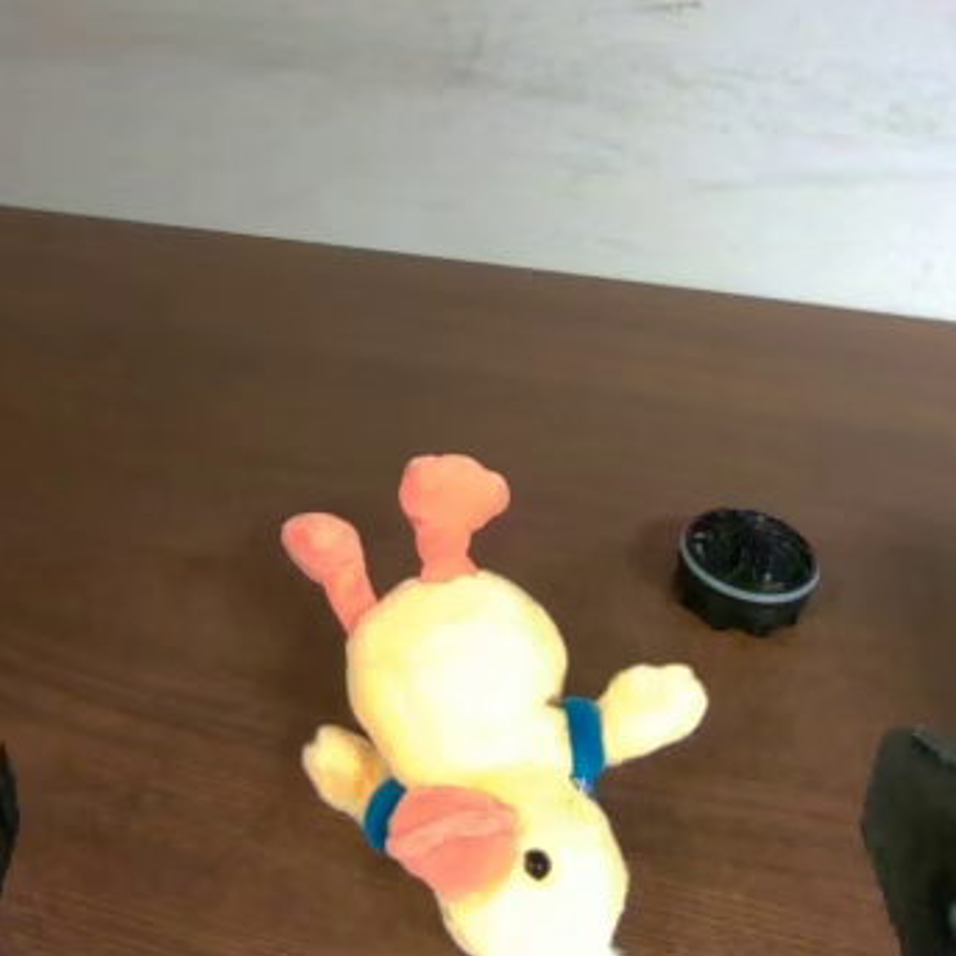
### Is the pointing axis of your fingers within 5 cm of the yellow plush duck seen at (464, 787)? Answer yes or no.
no

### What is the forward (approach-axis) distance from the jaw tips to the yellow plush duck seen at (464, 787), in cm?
9.7 cm

